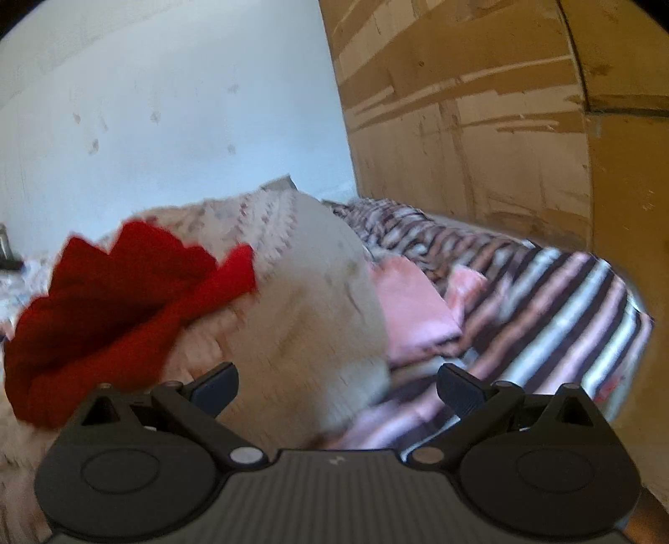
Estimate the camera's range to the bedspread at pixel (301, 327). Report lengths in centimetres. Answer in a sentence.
In this image, the depth of the bedspread at pixel (301, 327) is roughly 23.6 cm.
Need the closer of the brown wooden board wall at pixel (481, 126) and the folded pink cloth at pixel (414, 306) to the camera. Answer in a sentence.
In this photo, of the brown wooden board wall at pixel (481, 126) and the folded pink cloth at pixel (414, 306), the one closer to the camera is the folded pink cloth.
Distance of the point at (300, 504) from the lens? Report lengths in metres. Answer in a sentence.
Seen from the camera, the point at (300, 504) lies at a depth of 0.041 m.
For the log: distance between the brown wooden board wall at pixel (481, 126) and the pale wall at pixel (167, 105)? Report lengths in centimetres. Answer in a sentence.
A straight line from the brown wooden board wall at pixel (481, 126) to the pale wall at pixel (167, 105) would be 152.3 cm long.
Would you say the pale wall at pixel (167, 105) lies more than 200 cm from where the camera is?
nope
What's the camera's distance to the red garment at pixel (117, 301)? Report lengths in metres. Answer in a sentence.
The red garment at pixel (117, 301) appears at a camera distance of 0.203 m.
